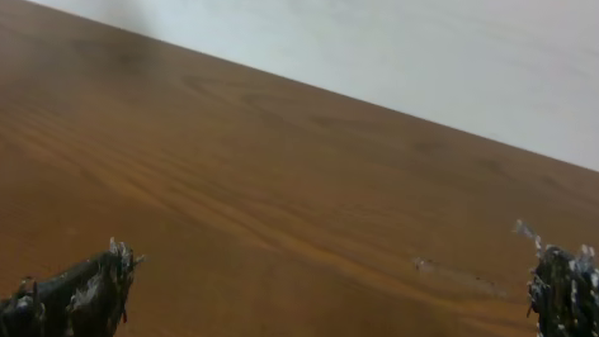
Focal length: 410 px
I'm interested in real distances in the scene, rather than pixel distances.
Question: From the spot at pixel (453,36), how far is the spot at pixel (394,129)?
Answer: About 15.0 centimeters

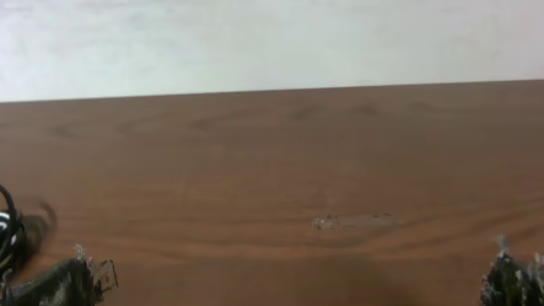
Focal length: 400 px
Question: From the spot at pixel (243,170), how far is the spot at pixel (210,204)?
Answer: About 6.4 centimeters

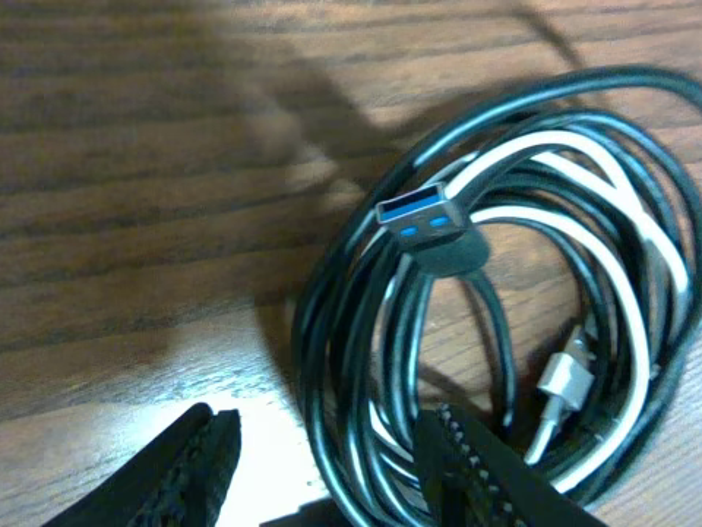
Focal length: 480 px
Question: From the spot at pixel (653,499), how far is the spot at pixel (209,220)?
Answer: About 20.4 centimeters

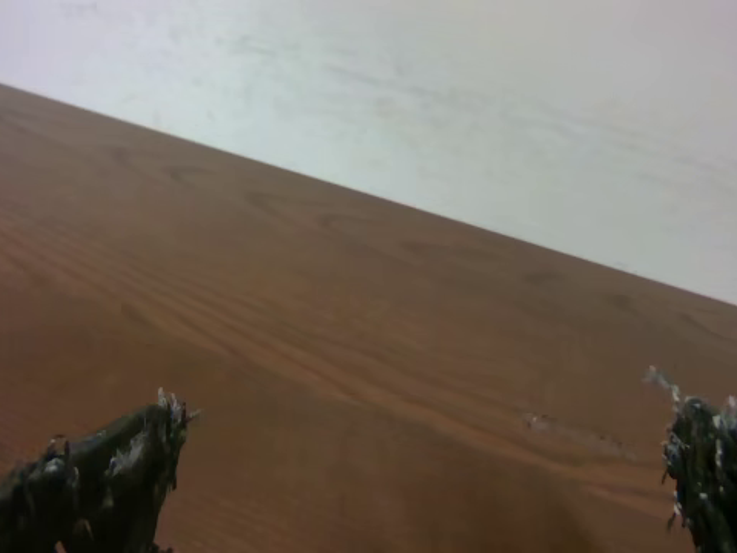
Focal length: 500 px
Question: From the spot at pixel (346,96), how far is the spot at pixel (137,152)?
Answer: About 27.8 centimeters

